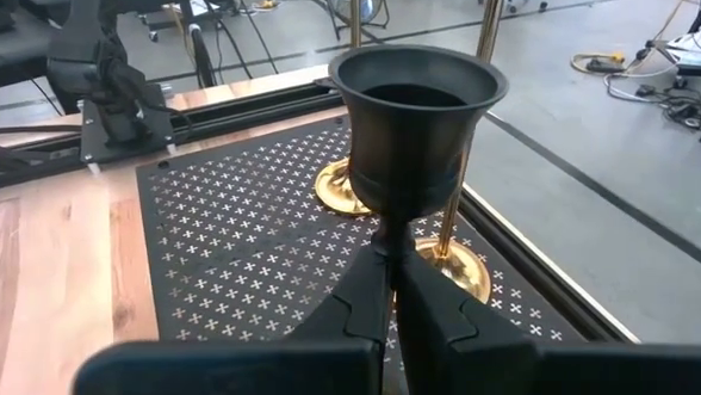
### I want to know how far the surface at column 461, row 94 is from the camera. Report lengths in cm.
About 10.0 cm.

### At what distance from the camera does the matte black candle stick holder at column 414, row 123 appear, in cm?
About 8.1 cm.

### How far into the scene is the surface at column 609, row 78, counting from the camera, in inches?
About 109.8 in.

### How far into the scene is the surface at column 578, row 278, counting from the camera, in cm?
About 144.5 cm.

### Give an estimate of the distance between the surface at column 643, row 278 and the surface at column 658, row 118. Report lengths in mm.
About 1435 mm.

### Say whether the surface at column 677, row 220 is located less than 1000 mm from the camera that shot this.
No.

